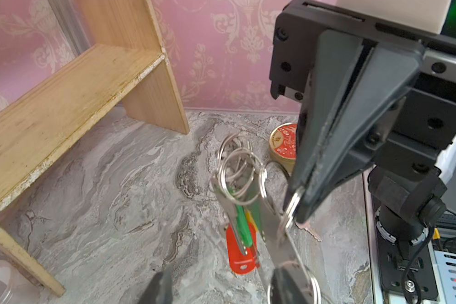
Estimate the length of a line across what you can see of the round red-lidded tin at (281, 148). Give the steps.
Physical size ≈ 9.2 cm
Edges: (281, 168), (282, 124)
Size in the image = sqrt((282 - 281)^2 + (168 - 124)^2) = 44 px
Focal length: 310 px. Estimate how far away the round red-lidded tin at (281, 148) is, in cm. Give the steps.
Depth = focal length * physical size / size in the image = 310 * 9.2 / 44 = 64.8 cm
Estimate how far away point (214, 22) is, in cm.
72.4
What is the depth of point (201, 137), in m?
0.740
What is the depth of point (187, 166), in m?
0.679
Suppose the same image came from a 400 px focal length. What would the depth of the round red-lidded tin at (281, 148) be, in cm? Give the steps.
Depth = focal length * physical size / size in the image = 400 * 9.2 / 44 = 83.6 cm
